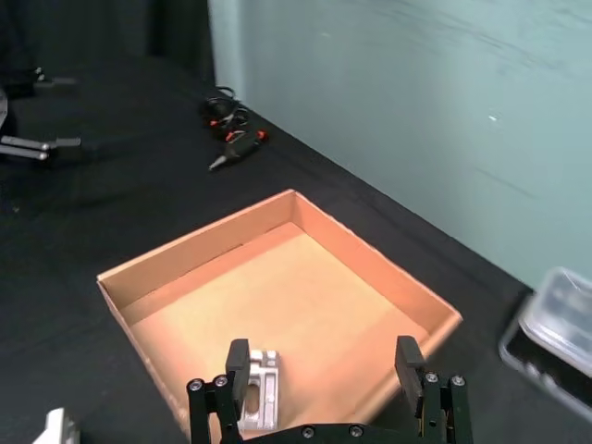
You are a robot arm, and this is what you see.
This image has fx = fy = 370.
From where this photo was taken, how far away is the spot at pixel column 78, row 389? ~25.2 centimetres
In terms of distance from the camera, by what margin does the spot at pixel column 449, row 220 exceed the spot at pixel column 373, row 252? ~40.2 centimetres
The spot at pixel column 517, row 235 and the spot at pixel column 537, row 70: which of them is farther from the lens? the spot at pixel column 517, row 235
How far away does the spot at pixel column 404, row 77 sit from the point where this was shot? ~68.5 centimetres
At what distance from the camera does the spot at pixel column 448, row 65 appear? ~61.5 centimetres
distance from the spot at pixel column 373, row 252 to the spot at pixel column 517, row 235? ~44.3 centimetres
